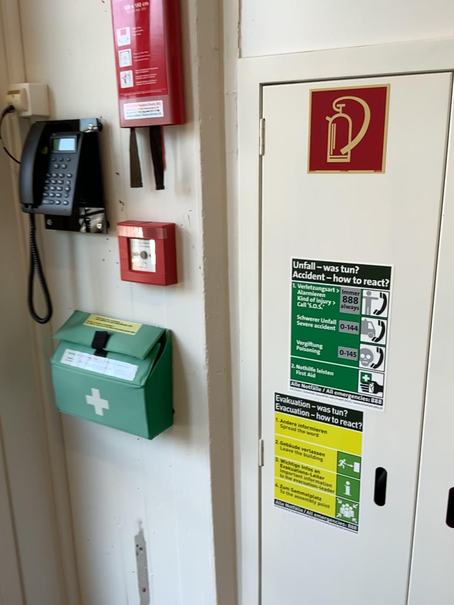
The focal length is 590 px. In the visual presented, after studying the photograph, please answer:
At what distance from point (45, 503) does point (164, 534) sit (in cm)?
38

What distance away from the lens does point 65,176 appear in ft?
4.31

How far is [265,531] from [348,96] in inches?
38.5

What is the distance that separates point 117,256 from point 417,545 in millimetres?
907

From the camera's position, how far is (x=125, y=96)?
4.02ft

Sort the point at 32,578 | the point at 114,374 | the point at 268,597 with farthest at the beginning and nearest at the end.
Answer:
1. the point at 32,578
2. the point at 268,597
3. the point at 114,374

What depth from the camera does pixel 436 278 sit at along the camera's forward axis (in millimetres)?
1045

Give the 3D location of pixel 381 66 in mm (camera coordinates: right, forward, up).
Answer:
(262, 1010, 401)

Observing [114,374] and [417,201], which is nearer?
[417,201]

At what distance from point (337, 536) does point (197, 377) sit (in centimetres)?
47

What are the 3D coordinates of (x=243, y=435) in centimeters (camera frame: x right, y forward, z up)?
(4, 136, -31)

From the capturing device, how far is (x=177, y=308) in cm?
133

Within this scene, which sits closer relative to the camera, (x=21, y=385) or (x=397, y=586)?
(x=397, y=586)

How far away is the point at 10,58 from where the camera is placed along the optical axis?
4.53 feet

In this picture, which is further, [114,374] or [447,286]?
[114,374]

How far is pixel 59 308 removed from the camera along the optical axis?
5.08 feet

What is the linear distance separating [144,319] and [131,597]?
0.85 meters

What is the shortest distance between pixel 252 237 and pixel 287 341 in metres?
0.23

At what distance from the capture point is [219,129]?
47.0 inches

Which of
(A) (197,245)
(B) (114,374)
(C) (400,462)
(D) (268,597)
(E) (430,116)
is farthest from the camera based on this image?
(D) (268,597)

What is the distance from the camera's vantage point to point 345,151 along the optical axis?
1.08 m

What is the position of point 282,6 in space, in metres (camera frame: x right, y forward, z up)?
(0.10, 1.09, 0.54)

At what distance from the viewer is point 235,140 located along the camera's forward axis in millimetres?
1196
